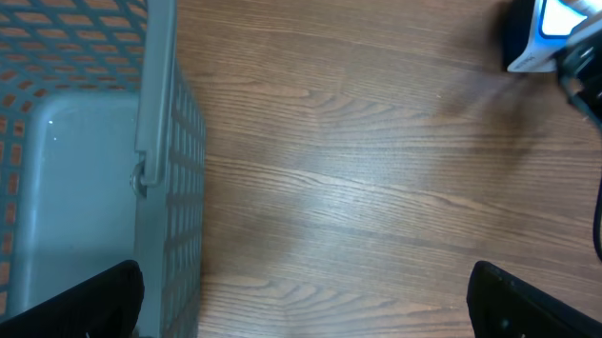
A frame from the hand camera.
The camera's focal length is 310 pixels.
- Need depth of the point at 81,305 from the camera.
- 7.0 centimeters
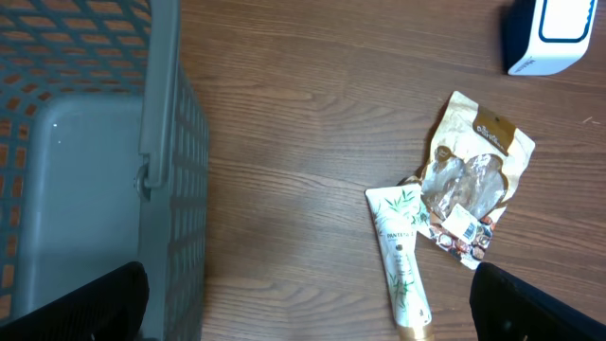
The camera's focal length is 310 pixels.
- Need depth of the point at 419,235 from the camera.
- 46.1 centimeters
